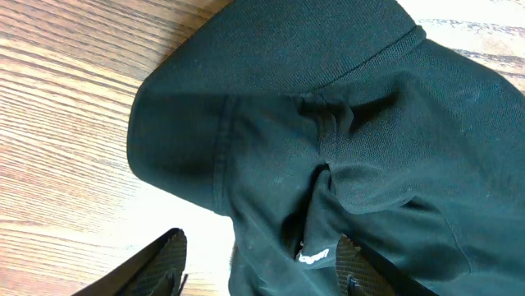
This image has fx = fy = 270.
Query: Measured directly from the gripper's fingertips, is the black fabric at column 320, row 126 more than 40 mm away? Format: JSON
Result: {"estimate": true}
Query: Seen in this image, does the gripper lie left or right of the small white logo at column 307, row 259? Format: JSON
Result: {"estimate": "left"}
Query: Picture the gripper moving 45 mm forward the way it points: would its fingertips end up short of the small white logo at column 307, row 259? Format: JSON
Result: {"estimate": true}
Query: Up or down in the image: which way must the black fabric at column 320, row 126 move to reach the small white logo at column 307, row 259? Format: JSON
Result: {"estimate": "down"}
